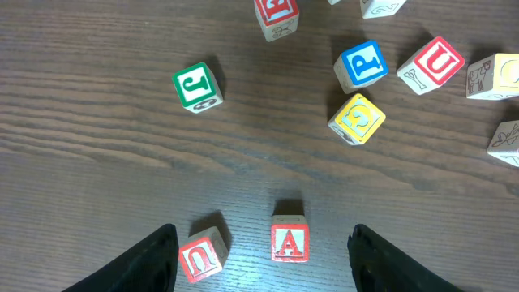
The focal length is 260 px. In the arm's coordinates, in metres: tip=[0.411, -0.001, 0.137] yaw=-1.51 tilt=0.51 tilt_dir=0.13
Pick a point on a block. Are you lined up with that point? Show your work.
Block: pixel (204, 254)
Spot straight below the gripper: (266, 191)
Gap right in the image ≈ -0.048 m
Gap up in the image ≈ -0.047 m
Image right, in the arm's axes = (cos(yaw), sin(yaw)) = (cos(-1.51), sin(-1.51)) = (0.061, -0.998)
Image up, in the arm's axes = (-sin(yaw), cos(yaw)) = (0.998, 0.061)
Move = gap right * image right + gap up * image up = -0.048 * (0.061, -0.998) + (-0.047) * (0.998, 0.061) = (-0.050, 0.045) m
Target = tip + move = (0.411, -0.001) + (-0.050, 0.045) = (0.361, 0.044) m
Length of the move = sqrt((-0.050)^2 + 0.045^2) = 0.067 m
Lined up (within 0.02 m)? 0.067 >= 0.02, so no
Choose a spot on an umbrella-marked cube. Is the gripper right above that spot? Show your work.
Umbrella-marked cube: pixel (492, 74)
Spot straight below the gripper: (266, 191)
Gap right in the image ≈ 0.176 m
Gap up in the image ≈ 0.097 m
Image right, in the arm's axes = (cos(yaw), sin(yaw)) = (cos(-1.51), sin(-1.51)) = (0.061, -0.998)
Image up, in the arm's axes = (-sin(yaw), cos(yaw)) = (0.998, 0.061)
Move = gap right * image right + gap up * image up = 0.176 * (0.061, -0.998) + 0.097 * (0.998, 0.061) = (0.108, -0.170) m
Target = tip + move = (0.411, -0.001) + (0.108, -0.170) = (0.519, -0.171) m
Length of the move = sqrt(0.108^2 + (-0.170)^2) = 0.201 m
Lined up (within 0.02 m)? 0.201 >= 0.02, so no
